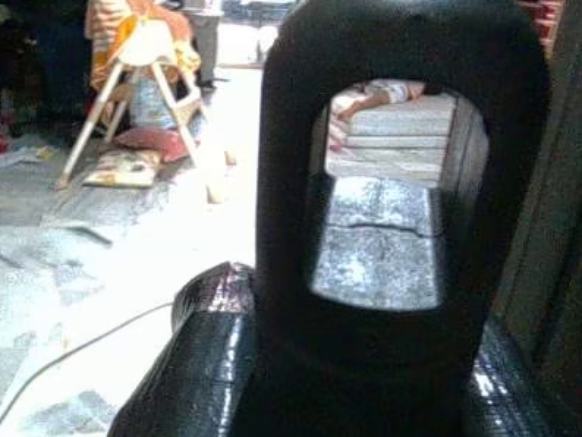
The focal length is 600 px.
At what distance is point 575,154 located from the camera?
795mm

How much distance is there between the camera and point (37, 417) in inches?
47.19

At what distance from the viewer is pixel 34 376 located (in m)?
1.310

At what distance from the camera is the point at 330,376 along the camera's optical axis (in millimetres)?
60

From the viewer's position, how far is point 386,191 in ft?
0.250

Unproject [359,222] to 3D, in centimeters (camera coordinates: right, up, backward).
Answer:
(0.8, 0.0, -7.0)

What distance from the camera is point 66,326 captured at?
1.493 m

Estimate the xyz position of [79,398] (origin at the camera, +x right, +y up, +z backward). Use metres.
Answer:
(-0.461, -0.392, -1.258)

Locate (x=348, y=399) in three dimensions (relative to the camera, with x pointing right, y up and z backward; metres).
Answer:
(0.006, -0.019, -0.060)

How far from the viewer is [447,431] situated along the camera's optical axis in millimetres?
63

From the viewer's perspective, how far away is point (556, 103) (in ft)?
2.532

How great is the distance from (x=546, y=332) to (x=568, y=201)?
204 millimetres

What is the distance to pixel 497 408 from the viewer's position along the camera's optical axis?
0.204ft
